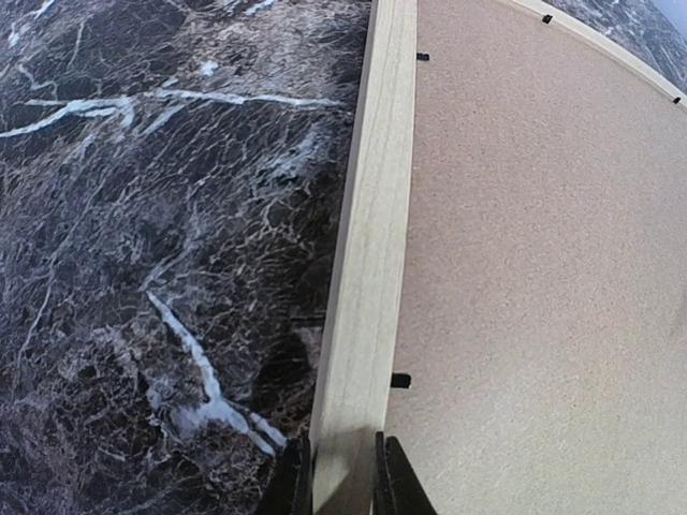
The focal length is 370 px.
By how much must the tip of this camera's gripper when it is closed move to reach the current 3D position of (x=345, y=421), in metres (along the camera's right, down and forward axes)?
(0.001, -0.009, 0.002)

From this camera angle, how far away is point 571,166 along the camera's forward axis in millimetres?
139

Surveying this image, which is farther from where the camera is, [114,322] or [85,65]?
[85,65]

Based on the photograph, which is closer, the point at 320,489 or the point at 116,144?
the point at 320,489

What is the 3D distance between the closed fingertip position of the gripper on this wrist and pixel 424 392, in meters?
0.033

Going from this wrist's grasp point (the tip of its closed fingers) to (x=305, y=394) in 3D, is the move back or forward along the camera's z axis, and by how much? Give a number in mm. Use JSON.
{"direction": "forward", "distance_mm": 25}

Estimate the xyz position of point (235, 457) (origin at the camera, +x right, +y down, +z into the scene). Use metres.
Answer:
(-0.033, 0.067, 0.109)

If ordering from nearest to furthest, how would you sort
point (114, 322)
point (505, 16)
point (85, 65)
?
point (114, 322) → point (85, 65) → point (505, 16)

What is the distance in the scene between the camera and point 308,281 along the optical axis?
0.416 ft

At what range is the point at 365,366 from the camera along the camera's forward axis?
0.099 metres

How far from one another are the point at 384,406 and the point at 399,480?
0.029 metres

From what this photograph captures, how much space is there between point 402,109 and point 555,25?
0.152 meters

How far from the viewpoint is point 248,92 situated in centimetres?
14.1

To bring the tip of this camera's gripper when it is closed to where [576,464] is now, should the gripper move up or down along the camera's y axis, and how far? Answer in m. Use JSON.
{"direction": "down", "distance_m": 0.028}

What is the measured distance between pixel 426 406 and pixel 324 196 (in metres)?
0.081

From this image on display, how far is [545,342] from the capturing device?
11.8 centimetres

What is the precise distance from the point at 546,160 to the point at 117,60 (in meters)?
0.202

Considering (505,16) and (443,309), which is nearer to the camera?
(443,309)

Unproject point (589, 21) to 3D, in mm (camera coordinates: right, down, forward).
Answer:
(211, -196, 208)

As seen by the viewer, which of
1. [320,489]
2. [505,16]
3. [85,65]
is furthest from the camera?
[505,16]

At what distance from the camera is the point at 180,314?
0.118 meters

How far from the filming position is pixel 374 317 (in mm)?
102

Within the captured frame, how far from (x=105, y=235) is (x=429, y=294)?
11.8 centimetres

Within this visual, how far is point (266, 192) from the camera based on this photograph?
13.2cm

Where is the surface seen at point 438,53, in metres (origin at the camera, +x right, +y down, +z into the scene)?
(0.047, -0.093, 0.144)

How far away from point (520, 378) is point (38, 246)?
0.619ft

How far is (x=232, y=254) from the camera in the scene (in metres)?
0.125
